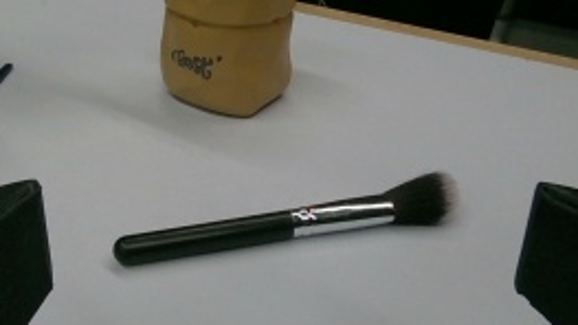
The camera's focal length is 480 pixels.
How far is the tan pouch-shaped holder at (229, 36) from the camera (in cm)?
29.2
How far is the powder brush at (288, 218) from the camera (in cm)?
20.3
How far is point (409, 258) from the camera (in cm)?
19.9
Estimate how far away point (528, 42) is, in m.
1.478
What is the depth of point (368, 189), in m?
0.238
